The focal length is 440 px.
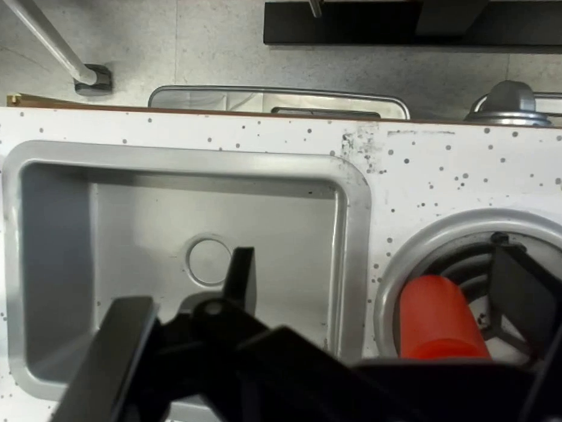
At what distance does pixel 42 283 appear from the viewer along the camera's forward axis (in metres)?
0.358

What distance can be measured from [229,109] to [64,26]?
691mm

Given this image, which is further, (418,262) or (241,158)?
(241,158)

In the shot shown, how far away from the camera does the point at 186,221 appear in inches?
14.30

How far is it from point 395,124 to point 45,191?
0.265 meters

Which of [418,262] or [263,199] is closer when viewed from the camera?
[418,262]

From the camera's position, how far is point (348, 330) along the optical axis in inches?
10.65

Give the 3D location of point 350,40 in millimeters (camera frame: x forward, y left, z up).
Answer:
(760, -121, 295)

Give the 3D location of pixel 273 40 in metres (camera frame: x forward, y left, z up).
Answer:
(0.792, 0.013, 0.305)

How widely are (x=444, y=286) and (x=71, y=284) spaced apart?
12.05 inches

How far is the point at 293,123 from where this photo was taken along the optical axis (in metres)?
0.266

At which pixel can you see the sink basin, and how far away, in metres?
(148,235), 0.375 metres

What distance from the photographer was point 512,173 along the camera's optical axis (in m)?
0.240

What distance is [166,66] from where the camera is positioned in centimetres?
87.1

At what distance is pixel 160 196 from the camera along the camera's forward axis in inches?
14.34

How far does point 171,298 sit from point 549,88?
2.290ft

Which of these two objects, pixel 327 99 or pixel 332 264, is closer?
pixel 332 264

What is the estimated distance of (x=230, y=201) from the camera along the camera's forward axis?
34.9 centimetres
